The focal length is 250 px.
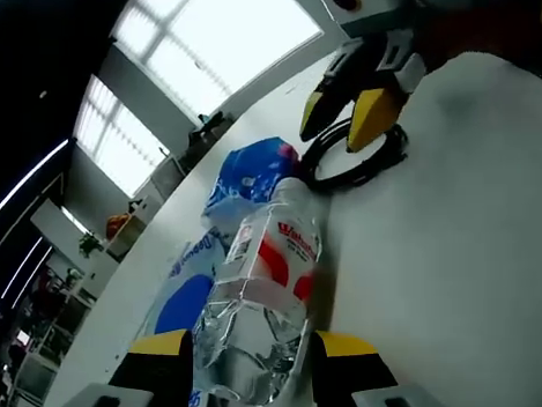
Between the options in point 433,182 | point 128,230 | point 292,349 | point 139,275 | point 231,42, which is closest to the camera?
point 292,349

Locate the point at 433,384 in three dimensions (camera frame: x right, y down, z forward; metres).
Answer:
(0.080, 0.083, 0.072)

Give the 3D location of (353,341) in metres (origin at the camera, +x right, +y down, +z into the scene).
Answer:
(0.037, 0.059, 0.090)

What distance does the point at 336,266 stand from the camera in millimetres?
177

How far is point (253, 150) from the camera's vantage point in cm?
33.4

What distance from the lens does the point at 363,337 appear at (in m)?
0.120

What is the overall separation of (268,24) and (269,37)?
0.480 feet

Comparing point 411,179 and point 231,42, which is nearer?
point 411,179

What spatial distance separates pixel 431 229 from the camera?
141 millimetres

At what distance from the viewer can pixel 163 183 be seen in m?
2.808

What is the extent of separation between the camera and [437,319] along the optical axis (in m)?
0.097

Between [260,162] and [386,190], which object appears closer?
[386,190]

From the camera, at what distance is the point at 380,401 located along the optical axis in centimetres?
4.8

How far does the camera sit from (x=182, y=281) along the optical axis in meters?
0.300

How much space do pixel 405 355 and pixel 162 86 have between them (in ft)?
11.735

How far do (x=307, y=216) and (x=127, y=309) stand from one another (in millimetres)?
448

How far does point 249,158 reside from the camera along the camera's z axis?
1.076 feet

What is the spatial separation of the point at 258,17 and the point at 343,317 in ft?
8.790

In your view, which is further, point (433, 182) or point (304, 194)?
point (304, 194)

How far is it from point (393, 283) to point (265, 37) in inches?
104.36

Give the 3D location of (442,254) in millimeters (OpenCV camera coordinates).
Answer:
(107, 30, 122)

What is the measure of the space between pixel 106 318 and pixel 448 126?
0.770 metres

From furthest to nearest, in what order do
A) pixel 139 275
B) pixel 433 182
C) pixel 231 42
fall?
pixel 231 42 > pixel 139 275 > pixel 433 182
